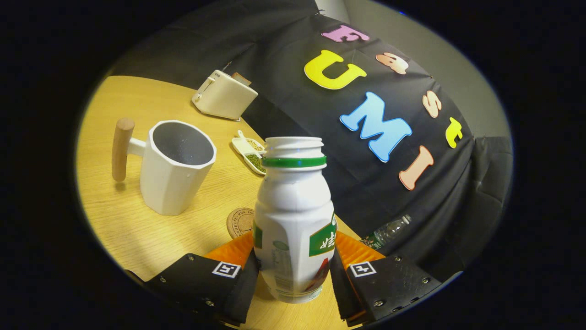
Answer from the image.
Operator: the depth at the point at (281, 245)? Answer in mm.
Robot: 79 mm
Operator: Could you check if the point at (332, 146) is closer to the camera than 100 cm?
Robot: Yes
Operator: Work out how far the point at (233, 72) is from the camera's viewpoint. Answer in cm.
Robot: 70.0 cm
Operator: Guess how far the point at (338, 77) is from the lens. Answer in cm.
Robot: 60.5 cm
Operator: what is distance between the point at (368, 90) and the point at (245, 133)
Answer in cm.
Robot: 63.8 cm
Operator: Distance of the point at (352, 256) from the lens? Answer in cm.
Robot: 8.5 cm
